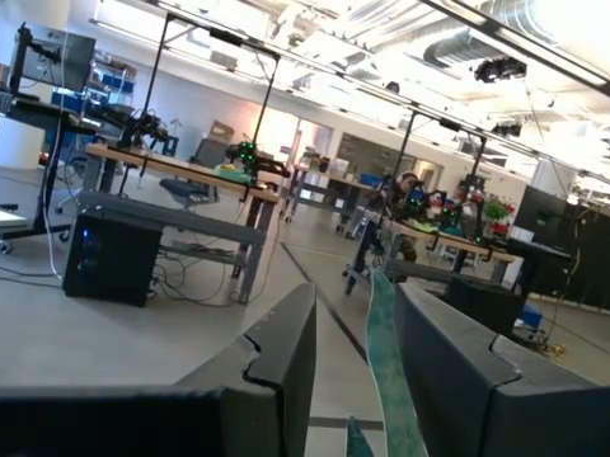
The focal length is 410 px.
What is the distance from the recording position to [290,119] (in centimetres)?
521.0

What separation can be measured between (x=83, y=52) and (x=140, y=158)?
0.953 meters

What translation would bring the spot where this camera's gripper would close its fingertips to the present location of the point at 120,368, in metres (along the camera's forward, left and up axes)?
(1.837, 0.877, -0.636)

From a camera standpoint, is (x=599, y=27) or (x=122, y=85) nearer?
(x=599, y=27)

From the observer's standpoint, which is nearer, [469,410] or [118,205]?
[469,410]

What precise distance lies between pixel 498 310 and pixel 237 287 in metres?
2.136

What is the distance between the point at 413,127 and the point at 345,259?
1861 mm

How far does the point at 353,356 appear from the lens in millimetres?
2763

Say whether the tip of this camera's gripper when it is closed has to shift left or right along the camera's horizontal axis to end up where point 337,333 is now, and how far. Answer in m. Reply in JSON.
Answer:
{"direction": "right", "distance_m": 0.227}

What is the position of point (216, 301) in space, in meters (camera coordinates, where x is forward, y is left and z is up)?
(3.032, 0.642, -0.534)

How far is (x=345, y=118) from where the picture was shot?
526.3cm

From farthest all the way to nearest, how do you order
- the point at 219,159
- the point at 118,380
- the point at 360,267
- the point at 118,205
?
the point at 360,267 > the point at 219,159 > the point at 118,205 > the point at 118,380

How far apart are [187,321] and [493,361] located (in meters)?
2.708

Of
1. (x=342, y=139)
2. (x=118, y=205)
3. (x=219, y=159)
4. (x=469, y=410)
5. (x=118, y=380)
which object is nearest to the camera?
(x=469, y=410)

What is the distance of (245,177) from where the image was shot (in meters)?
3.254

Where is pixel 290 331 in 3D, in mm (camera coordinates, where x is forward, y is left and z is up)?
(76, 3, -19)

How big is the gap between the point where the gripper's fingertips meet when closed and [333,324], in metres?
3.169

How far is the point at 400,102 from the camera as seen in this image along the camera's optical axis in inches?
202.97

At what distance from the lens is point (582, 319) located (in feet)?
15.821

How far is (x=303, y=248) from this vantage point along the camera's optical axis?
5148mm

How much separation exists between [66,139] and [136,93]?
1.665 metres

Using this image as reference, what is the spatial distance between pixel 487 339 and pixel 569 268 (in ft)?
15.973

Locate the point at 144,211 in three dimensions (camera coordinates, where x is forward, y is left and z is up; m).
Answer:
(2.734, 1.047, 0.111)

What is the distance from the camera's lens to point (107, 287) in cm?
259.7

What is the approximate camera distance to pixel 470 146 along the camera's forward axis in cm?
501.9

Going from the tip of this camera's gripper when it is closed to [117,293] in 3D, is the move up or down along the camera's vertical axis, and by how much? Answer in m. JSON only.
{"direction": "down", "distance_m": 0.391}

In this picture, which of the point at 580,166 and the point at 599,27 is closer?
the point at 599,27
